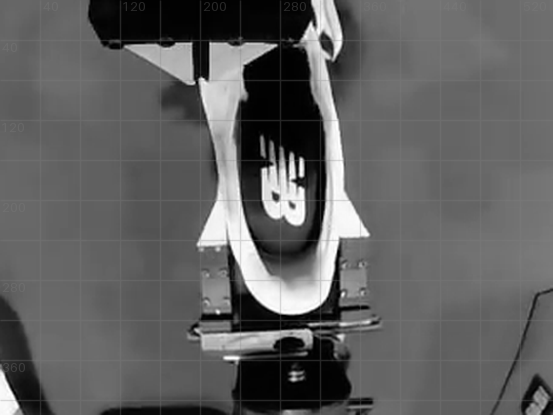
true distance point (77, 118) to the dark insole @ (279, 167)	6.9 inches.
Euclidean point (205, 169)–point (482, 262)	10.8 inches.
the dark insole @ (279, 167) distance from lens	9.4 inches.
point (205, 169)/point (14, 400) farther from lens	Point (14, 400).
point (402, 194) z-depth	11.4 inches.
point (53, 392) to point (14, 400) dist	58.2 inches.
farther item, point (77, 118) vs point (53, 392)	Point (53, 392).
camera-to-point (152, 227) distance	11.3 inches.
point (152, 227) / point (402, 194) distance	8.3 inches.
